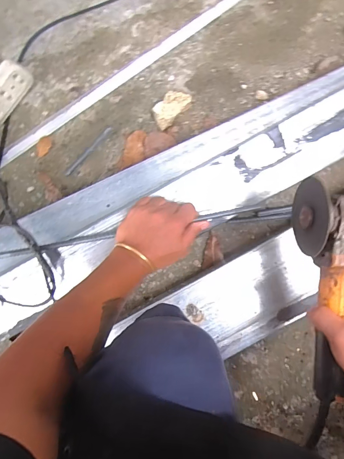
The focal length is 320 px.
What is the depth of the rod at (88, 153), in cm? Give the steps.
Endpoints: (111, 127), (66, 175)
Real span ≈ 13.1 cm
Span in pixels = sqrt((111 - 66)^2 + (175 - 127)^2) = 66 px
Distance = focal length * real span / span in pixels = 320 * 13.1 / 66 = 63.5 cm
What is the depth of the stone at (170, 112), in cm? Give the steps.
Endpoints: (188, 93), (158, 127)
Real span ≈ 8.9 cm
Span in pixels = sqrt((188 - 158)^2 + (127 - 93)^2) = 45 px
Distance = focal length * real span / span in pixels = 320 * 8.9 / 45 = 63.3 cm
